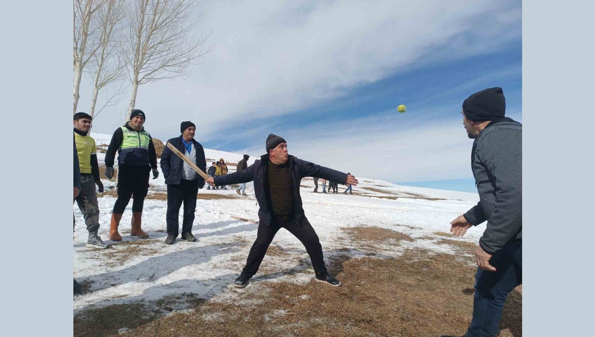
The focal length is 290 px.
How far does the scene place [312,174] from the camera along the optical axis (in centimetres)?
417

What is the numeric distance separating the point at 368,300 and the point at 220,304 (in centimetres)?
178

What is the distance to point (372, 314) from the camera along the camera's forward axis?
3260 mm

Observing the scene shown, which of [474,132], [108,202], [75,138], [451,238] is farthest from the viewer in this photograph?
[108,202]

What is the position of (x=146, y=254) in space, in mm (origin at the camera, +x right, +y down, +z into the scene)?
(-2504, 1431, 4863)

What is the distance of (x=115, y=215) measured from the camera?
568 centimetres

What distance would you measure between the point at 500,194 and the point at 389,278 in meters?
3.01

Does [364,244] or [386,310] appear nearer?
[386,310]

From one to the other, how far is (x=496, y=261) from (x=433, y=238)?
6.20 metres

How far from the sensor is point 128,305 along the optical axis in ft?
10.1

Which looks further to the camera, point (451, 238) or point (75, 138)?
point (451, 238)

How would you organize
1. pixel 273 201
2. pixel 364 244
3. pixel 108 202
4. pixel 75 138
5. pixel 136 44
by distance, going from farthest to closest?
pixel 136 44 > pixel 108 202 > pixel 364 244 > pixel 75 138 > pixel 273 201

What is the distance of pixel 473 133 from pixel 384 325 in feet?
6.85

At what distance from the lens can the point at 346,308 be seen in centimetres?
336

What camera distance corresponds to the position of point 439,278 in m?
4.65

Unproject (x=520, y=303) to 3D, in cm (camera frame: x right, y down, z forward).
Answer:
(287, 173, 377)

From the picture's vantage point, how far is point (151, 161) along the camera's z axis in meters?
6.16

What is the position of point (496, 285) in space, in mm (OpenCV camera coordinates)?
(1538, 904, 2266)

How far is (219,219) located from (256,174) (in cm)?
515

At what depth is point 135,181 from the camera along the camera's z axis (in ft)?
18.9

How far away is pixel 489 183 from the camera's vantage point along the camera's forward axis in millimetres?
2213

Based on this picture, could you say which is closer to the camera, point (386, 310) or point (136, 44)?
point (386, 310)

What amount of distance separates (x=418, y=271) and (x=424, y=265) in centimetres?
45
